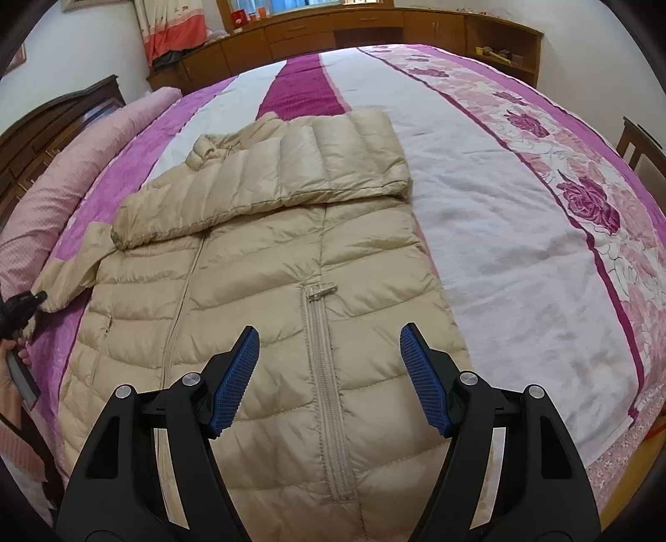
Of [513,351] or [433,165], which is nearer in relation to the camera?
[513,351]

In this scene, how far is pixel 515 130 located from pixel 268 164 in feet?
1.362

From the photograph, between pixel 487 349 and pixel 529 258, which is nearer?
pixel 487 349

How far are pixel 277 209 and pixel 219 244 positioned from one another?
0.223 feet

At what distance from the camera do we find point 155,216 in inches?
10.95

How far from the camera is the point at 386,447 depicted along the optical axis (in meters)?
0.102

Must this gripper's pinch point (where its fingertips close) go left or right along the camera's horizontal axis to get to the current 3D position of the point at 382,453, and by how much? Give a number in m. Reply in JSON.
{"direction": "right", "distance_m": 0.026}

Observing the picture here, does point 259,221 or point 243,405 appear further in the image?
point 259,221

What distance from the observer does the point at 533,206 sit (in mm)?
210

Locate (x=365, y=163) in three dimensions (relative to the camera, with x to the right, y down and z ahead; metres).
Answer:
(0.036, -0.102, 0.238)

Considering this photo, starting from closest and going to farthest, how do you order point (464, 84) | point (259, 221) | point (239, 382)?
1. point (239, 382)
2. point (259, 221)
3. point (464, 84)

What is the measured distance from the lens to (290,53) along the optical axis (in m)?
1.500

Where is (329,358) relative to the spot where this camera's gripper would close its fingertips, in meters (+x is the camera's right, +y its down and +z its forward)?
(-0.001, 0.018, 0.014)

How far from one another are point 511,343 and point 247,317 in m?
0.196

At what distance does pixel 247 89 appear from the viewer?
72.9cm

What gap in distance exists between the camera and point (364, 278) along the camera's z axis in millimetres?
179

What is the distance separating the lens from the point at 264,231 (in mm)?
232

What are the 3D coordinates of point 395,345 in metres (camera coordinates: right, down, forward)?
(0.039, 0.047, 0.142)

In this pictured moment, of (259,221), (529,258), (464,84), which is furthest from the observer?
(464,84)

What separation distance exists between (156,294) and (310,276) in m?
0.166

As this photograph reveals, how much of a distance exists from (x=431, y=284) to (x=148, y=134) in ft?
3.779

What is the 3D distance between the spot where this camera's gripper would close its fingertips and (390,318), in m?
0.045

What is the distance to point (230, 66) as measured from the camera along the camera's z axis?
1502mm

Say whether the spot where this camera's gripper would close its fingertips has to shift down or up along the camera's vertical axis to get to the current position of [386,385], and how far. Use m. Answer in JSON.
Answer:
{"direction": "down", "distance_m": 0.029}

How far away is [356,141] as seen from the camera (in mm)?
255

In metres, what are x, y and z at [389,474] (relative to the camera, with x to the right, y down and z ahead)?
(0.030, 0.105, 0.093)

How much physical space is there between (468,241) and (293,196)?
0.167m
